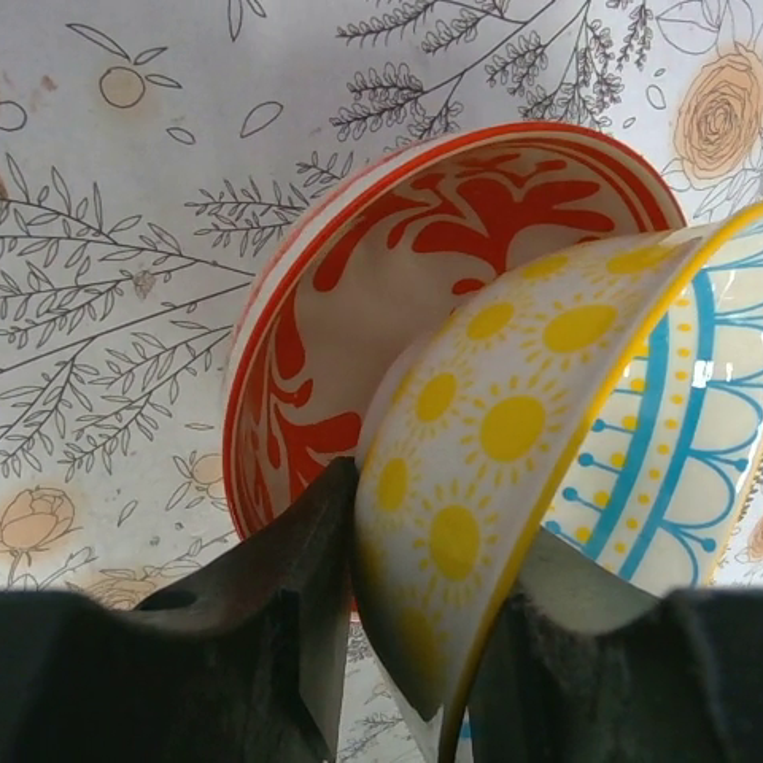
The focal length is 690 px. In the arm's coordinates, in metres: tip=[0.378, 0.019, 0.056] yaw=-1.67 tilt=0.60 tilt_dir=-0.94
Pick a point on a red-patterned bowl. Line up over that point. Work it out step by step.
Red-patterned bowl: pixel (507, 191)
Going straight down, the gripper lands at: (318, 374)
Offset right in the image ≈ 0.031 m
Offset up in the image ≈ 0.055 m
Image right, in the arm's axes = (cos(yaw), sin(yaw)) = (cos(-1.67), sin(-1.67)) = (-0.099, -0.995)
Image up, in the arm's axes = (-sin(yaw), cos(yaw)) = (0.995, -0.099)
Move = offset right · image right + offset up · image up = 0.031 · (-0.099, -0.995) + 0.055 · (0.995, -0.099) = (0.052, -0.036) m
Goal = tip + move = (0.378, 0.019) + (0.052, -0.036) = (0.430, -0.017) m
Distance to move = √(0.052² + (-0.036)²) = 0.063 m
Lined up before the move (within 0.02 m)? 0.063 ≥ 0.02, so no
